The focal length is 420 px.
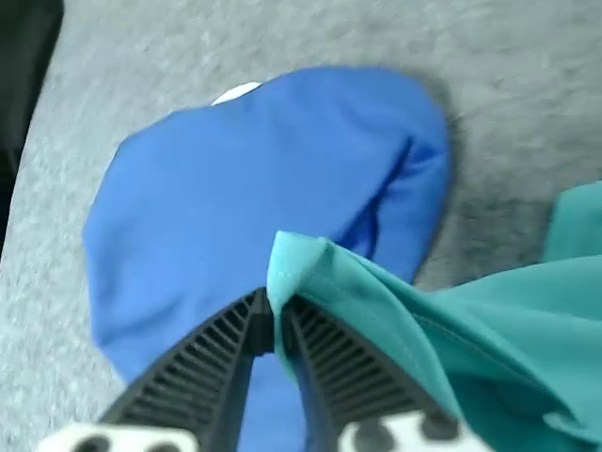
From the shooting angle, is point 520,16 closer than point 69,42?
Yes

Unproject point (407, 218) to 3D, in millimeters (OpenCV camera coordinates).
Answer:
(57, -4, 224)

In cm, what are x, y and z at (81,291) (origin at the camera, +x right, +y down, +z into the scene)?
(-16.9, 5.0, 33.0)

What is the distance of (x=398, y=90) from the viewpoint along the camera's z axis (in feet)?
0.683

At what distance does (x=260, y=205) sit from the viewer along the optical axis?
0.728 feet

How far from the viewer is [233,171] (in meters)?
0.229

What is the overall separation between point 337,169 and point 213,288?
0.301ft

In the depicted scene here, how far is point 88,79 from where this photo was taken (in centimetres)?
36.3

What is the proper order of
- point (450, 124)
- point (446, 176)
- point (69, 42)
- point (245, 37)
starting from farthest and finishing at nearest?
1. point (69, 42)
2. point (245, 37)
3. point (450, 124)
4. point (446, 176)

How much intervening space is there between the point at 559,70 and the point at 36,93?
41.2 centimetres

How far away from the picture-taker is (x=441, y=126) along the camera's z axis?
21.1cm

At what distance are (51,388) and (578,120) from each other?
39.3 centimetres

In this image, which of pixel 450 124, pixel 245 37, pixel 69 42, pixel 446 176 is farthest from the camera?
pixel 69 42

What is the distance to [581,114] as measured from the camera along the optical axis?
0.713 ft

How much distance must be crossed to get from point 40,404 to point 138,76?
0.267m

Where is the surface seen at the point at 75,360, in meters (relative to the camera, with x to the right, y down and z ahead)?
(-0.169, 0.100, 0.322)

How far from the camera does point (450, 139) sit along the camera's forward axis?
9.44 inches

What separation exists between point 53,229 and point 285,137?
23.8cm

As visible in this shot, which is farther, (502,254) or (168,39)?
(168,39)

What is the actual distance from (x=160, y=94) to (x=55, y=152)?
114 millimetres

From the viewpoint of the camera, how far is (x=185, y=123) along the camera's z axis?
24.6 cm

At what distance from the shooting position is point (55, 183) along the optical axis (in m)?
0.359

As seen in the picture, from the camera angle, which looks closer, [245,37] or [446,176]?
[446,176]
